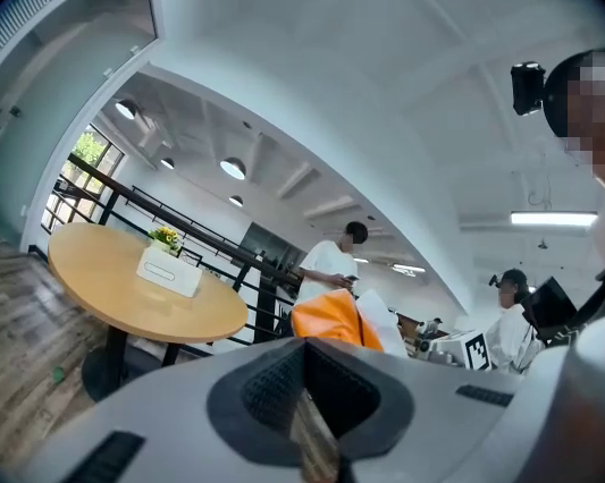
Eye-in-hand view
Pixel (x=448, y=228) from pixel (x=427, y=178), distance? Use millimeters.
1049 mm.
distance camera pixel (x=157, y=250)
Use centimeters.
55.9 cm.
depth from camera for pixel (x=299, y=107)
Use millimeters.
1436 mm.
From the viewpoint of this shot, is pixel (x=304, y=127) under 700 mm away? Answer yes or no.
No.
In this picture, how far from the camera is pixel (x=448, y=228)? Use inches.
98.4 in.
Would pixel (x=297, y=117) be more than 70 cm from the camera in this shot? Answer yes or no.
Yes.
